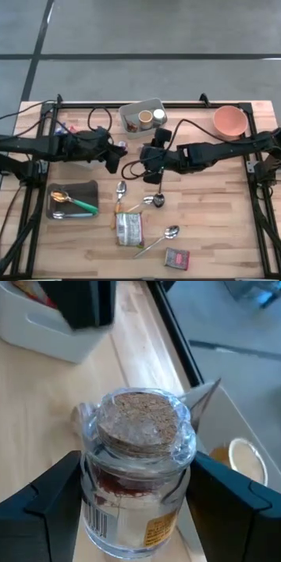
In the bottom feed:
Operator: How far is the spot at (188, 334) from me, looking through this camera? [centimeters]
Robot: about 218.1 centimeters
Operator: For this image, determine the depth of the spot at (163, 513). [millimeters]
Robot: about 88 millimeters
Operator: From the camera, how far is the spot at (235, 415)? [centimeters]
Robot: about 36.9 centimeters
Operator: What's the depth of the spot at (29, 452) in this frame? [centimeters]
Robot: about 26.8 centimeters
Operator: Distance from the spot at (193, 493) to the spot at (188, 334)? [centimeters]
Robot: about 223.9 centimeters
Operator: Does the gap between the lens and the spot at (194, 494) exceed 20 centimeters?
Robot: no
